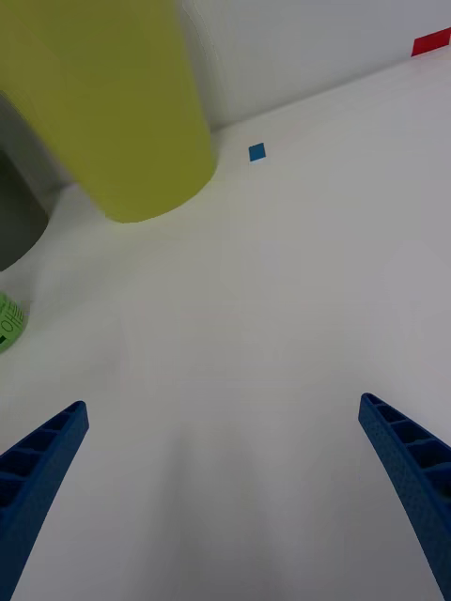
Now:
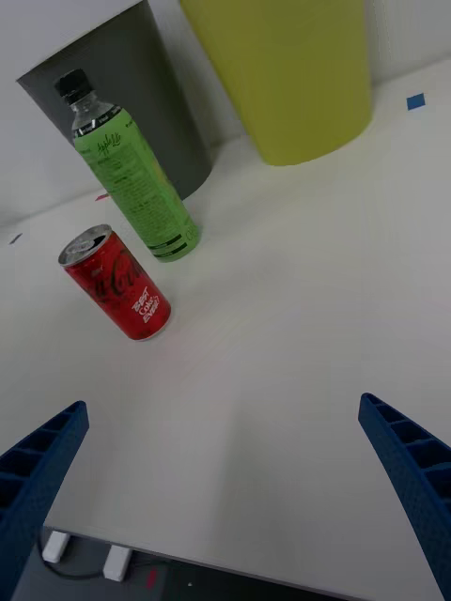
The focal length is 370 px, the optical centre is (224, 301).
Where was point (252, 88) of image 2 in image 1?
[68, 141]
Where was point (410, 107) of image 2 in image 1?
[251, 158]
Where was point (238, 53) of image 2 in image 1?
[40, 101]
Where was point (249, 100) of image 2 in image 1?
[69, 154]
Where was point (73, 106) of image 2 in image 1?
out of view
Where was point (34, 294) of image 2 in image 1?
out of view
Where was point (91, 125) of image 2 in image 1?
out of view
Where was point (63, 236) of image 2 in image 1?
out of view
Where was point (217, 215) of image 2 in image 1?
[49, 289]
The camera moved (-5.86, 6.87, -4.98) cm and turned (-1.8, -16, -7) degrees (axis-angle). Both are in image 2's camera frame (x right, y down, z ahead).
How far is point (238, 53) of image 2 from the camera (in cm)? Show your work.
In image 1: (40, 101)
Lens distortion: small
Without the rotation = (40, 101) rotated by (1.8, 16, 7) degrees = (177, 89)
Disparity in x = 177 - 238 = -61 px
Pixels from centre = 177 - 224 = -47 px
Depth = (focal length * move right - pixels from centre * move ahead) / disparity = (370 * (-5.86) - (-47) * (-4.98)) / (-61) = (-2168.2 - 234.06) / (-61) = -2402.26 / (-61) = 39.4 cm
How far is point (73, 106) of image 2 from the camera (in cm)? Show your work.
In image 1: out of view, so can't triangulate
Depth by eye: about 34.1 cm
